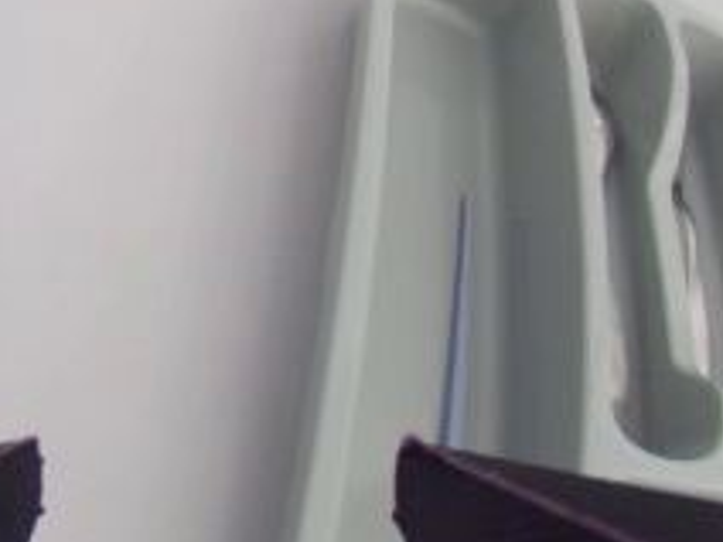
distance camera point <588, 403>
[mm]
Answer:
228mm
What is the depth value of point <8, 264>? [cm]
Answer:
22.8cm
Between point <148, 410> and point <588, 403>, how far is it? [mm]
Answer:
133mm
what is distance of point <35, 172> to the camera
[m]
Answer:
0.247m
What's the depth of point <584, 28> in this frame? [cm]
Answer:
35.9cm
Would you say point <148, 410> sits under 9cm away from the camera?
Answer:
Nope
